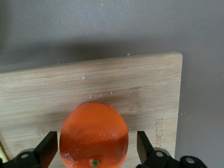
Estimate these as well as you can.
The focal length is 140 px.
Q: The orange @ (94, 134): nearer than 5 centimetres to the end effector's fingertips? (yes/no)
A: Yes
